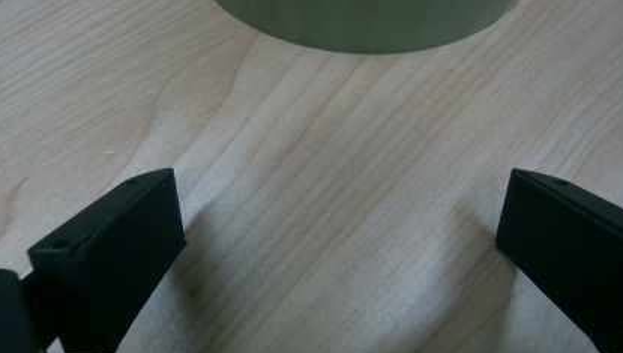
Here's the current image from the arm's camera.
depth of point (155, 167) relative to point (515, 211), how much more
27 millimetres
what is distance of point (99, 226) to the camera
58 millimetres
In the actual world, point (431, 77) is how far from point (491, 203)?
50 millimetres
